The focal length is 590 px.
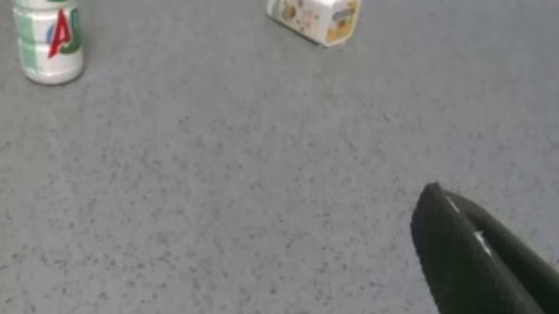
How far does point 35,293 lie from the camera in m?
0.297

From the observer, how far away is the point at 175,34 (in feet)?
1.808

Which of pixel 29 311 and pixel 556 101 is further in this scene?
pixel 556 101

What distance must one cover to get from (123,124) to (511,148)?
0.951ft

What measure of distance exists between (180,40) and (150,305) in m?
0.304

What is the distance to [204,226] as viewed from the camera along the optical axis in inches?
14.17

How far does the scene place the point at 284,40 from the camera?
0.568 m

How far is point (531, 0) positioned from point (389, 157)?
14.32 inches

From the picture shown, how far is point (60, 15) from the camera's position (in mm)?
424

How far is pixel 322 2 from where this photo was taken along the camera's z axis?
0.550 metres

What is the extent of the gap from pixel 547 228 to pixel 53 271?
1.026 feet

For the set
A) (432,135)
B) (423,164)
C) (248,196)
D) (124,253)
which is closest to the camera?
(124,253)

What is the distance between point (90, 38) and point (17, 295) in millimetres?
297

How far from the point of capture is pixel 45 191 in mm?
361

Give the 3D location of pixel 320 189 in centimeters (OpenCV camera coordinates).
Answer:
(2.6, 2.2, 40.7)

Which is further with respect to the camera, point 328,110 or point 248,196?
point 328,110

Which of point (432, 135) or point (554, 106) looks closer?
point (432, 135)

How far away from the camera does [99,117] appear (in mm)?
433

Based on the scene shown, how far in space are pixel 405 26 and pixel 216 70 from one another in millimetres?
215

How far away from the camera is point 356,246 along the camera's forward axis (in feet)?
1.209

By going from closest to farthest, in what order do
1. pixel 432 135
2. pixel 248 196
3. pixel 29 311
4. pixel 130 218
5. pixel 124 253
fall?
1. pixel 29 311
2. pixel 124 253
3. pixel 130 218
4. pixel 248 196
5. pixel 432 135

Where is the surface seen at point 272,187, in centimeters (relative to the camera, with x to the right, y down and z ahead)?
(-0.6, 2.1, 40.0)

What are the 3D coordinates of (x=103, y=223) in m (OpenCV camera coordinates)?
(-0.108, 0.040, 0.347)
